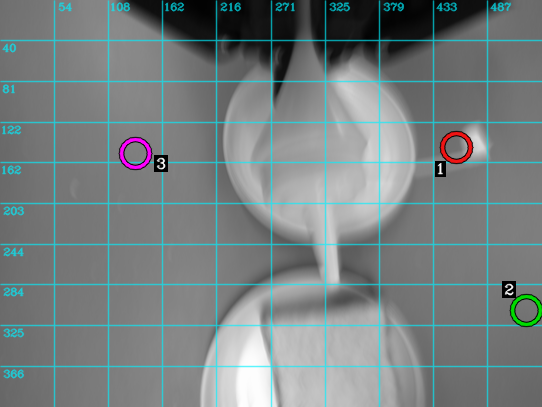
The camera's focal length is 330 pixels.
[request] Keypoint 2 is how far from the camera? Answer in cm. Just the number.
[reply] 35.4
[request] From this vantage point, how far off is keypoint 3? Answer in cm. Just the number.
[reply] 33.0
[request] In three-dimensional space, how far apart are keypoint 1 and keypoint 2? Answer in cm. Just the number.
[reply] 19.4
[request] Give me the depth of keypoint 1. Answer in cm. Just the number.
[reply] 38.0
